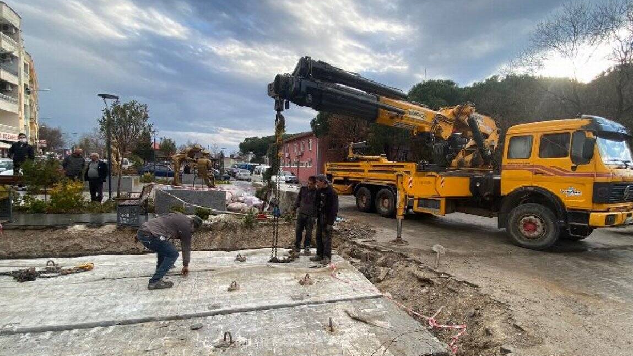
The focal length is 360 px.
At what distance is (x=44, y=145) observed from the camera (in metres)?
45.8

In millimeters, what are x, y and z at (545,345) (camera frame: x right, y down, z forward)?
(2242, 1643, 3563)

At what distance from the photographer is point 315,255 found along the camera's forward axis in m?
6.47

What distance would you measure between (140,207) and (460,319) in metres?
6.86

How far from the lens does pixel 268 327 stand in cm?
369

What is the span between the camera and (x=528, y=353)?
344 cm

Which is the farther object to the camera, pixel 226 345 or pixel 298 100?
pixel 298 100

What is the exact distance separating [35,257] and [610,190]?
10059 mm

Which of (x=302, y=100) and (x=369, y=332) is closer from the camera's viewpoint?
(x=369, y=332)

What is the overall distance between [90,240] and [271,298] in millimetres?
4878

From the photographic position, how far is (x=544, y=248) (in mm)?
7152

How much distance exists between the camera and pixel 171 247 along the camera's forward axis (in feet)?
15.8

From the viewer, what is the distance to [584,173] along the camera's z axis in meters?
6.55

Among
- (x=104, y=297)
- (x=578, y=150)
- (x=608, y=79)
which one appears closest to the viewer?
(x=104, y=297)

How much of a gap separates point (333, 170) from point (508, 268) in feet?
25.0

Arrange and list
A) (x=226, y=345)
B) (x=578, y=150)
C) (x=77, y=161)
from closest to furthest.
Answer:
1. (x=226, y=345)
2. (x=578, y=150)
3. (x=77, y=161)

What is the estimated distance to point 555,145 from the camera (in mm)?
7030

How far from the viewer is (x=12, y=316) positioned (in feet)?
12.6

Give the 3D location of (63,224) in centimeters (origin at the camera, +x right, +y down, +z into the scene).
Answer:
(-533, 96, 764)

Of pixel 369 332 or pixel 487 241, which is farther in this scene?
pixel 487 241

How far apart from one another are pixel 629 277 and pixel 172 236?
22.6 feet

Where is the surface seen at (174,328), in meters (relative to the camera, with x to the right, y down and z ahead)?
(-1.42, 1.50, 3.64)

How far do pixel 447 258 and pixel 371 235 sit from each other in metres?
2.12
